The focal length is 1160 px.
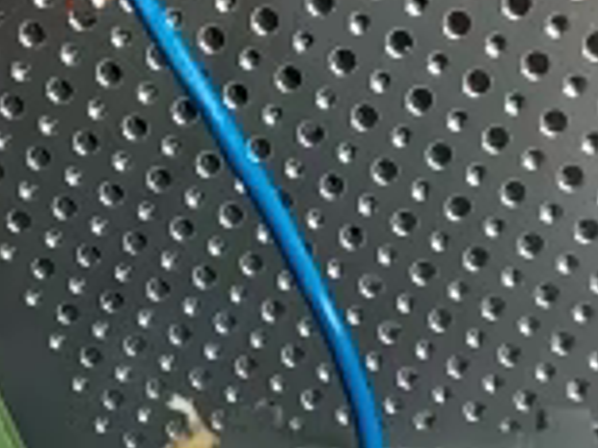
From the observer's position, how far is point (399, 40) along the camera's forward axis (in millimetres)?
385

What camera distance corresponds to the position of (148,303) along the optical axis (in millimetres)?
445

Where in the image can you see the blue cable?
(229, 144)

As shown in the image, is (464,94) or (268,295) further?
(268,295)

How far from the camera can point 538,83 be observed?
0.375 meters

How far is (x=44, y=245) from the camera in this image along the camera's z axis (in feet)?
1.460

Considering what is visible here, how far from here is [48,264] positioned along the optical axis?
1.490ft

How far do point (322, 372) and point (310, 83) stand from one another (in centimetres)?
11.5

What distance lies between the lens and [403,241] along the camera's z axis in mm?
409

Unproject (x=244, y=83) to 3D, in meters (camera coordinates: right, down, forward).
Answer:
(-0.018, -0.047, 0.399)

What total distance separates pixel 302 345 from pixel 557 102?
0.133m

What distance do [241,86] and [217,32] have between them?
0.064ft

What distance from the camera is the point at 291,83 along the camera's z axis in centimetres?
40.0

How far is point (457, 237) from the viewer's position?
0.403 m

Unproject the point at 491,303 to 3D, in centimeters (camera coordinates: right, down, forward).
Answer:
(7.0, 2.8, 41.5)

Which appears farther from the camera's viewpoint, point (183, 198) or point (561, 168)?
point (183, 198)

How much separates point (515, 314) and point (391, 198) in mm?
61

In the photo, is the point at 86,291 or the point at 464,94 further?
the point at 86,291
